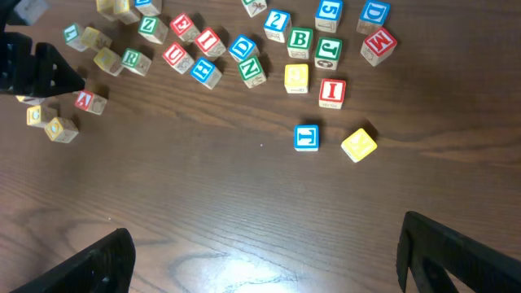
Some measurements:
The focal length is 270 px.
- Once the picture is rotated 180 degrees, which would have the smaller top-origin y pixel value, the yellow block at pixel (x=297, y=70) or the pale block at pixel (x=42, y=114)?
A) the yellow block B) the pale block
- B) the pale block
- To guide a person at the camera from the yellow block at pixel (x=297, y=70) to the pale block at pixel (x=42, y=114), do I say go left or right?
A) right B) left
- B) left
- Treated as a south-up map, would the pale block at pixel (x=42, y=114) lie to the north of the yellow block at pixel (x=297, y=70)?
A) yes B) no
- A) yes
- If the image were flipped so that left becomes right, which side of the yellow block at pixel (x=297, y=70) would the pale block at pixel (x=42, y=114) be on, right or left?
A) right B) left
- A) right
